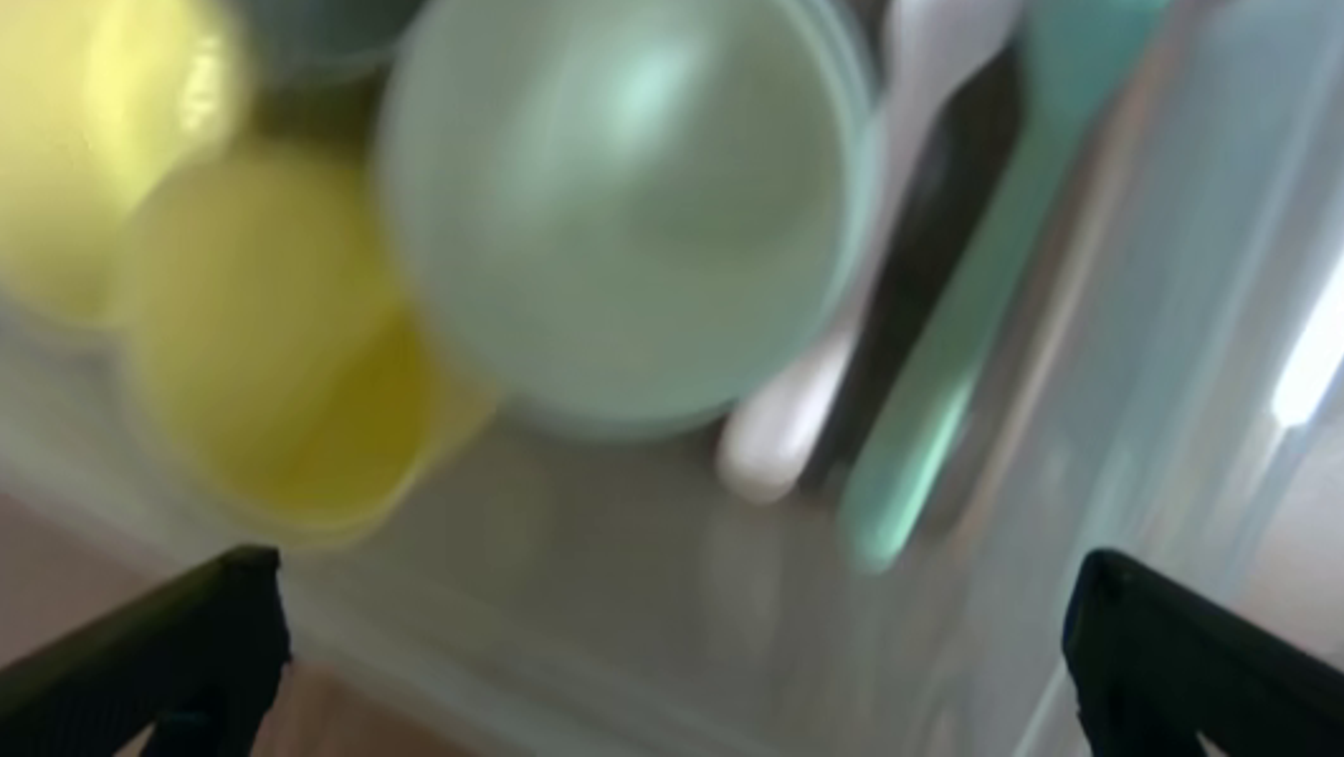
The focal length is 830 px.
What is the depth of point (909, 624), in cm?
20.8
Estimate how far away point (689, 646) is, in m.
0.233
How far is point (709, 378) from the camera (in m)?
0.126
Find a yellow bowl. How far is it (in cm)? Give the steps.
Pixel: (299, 403)
Edges: (184, 171), (375, 520)
Span in the image = sqrt((375 - 184)^2 + (520 - 171)^2) = 398 px
Physical span ≈ 7.8 cm
Depth = focal length * physical span / span in the image = 830 * 7.8 / 398 = 16.3 cm
